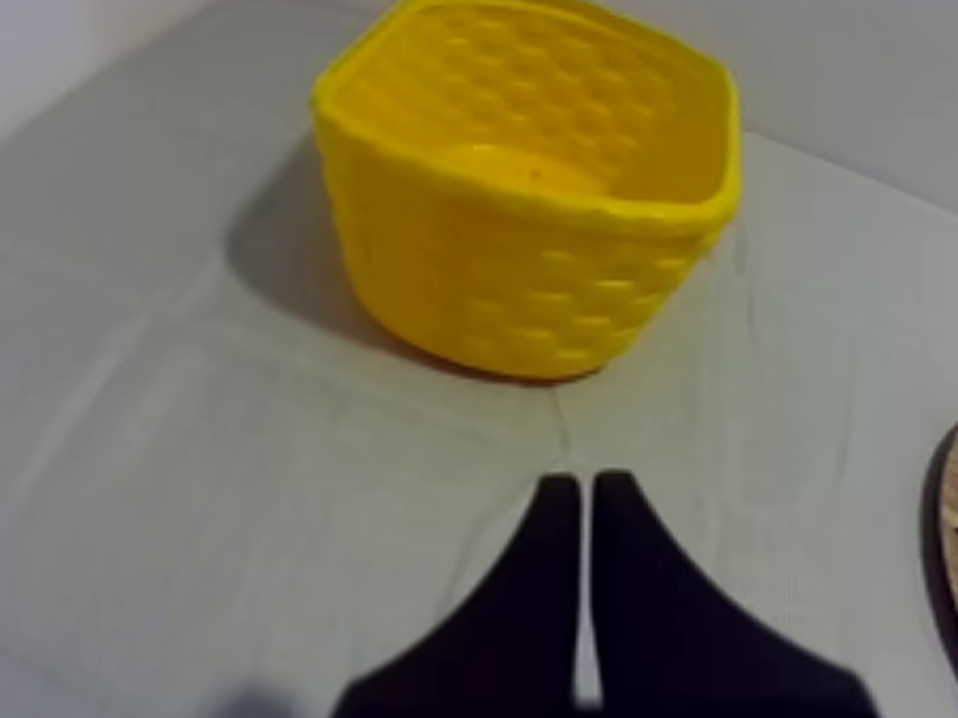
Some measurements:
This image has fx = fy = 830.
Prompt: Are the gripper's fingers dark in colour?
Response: Yes, they're dark.

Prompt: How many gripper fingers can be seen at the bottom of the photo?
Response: Two.

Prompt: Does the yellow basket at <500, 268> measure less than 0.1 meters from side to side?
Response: No

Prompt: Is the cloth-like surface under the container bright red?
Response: No, it's a pale grey.

